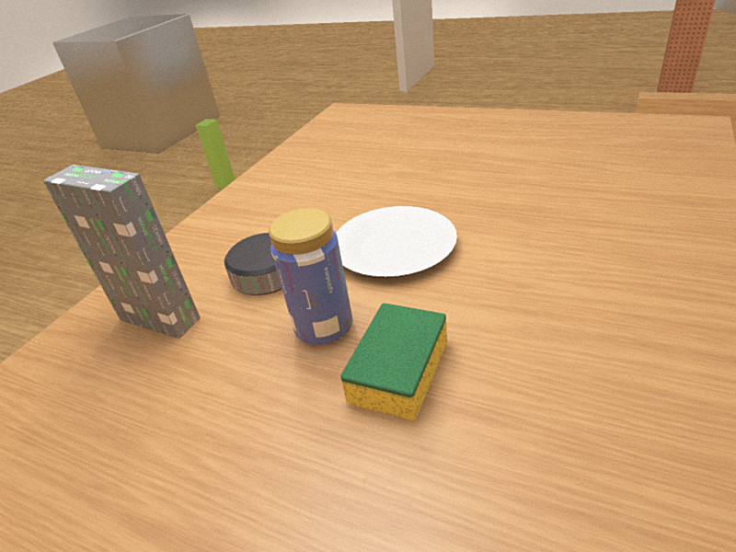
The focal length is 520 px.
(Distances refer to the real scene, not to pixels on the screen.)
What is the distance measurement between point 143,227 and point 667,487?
470mm

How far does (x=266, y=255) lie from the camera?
0.586 meters

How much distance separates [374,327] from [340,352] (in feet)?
0.170

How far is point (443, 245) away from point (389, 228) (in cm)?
8.8

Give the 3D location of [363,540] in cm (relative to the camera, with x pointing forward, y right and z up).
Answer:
(35.3, -0.3, -18.1)

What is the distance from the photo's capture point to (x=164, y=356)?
1.719 ft

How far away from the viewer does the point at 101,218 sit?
1.536 feet

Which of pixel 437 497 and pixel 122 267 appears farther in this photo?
pixel 122 267

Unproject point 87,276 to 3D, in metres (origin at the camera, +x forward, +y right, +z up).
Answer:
(1.918, -1.041, -0.002)

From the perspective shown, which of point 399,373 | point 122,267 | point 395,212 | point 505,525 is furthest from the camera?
point 395,212

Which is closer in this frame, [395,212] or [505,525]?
[505,525]

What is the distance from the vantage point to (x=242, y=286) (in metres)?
0.578

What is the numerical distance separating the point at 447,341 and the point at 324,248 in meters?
0.150

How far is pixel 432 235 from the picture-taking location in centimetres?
62.7

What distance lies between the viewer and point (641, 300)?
50.5 cm

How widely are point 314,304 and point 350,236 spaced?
187mm

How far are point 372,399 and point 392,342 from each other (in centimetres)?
5.3

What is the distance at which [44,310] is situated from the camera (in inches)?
70.00

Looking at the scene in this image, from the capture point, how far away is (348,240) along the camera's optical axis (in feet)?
2.080

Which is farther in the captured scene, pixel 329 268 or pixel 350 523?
pixel 329 268

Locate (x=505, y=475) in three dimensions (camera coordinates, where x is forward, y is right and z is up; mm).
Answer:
(378, 101, -146)

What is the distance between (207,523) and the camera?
0.376 metres

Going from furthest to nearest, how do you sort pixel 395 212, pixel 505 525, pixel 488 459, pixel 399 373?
pixel 395 212 > pixel 399 373 > pixel 488 459 > pixel 505 525
